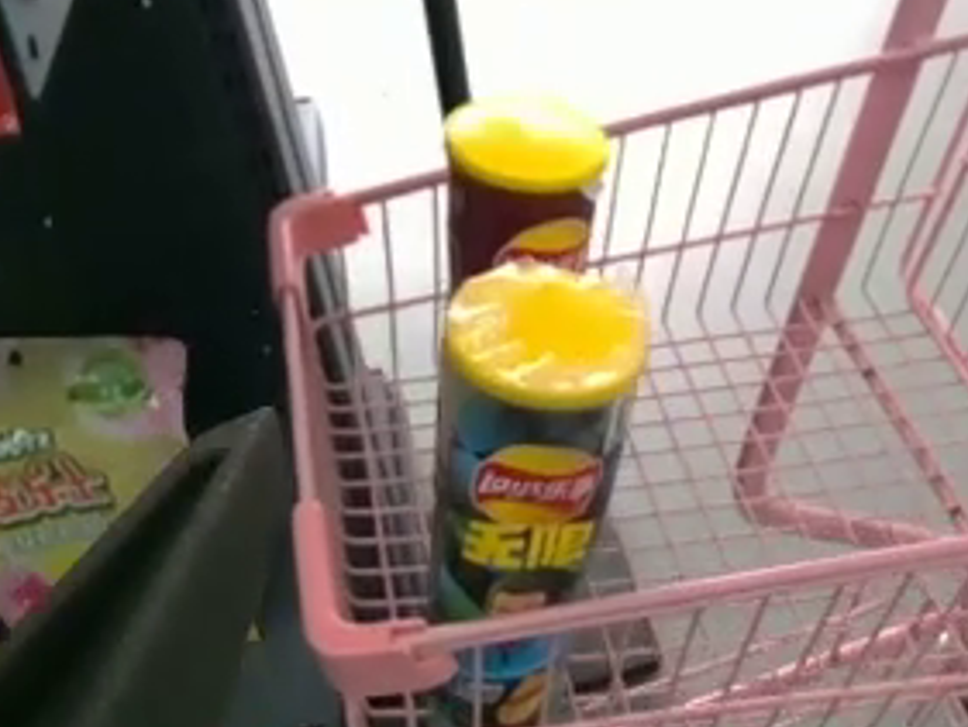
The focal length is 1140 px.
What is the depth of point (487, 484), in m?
0.394
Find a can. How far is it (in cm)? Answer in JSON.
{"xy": [528, 146], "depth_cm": 47.4}
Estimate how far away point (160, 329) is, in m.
0.763
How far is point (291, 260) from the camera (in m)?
0.573
